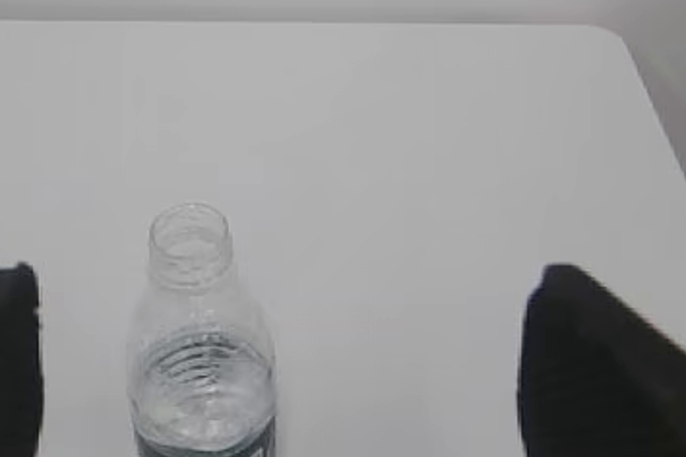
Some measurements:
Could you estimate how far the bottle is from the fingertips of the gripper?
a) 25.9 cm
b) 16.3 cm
a
